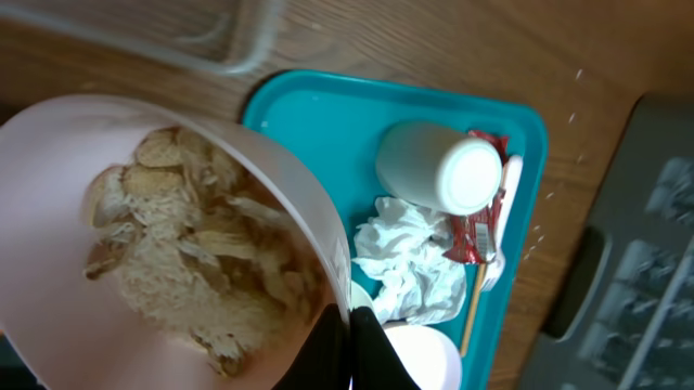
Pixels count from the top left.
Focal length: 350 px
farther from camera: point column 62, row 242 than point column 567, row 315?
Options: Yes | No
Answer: No
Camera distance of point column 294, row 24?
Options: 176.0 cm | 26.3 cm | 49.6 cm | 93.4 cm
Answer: 26.3 cm
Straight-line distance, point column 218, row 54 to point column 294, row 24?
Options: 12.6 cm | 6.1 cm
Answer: 6.1 cm
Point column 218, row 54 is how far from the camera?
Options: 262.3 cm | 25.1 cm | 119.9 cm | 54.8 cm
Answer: 25.1 cm
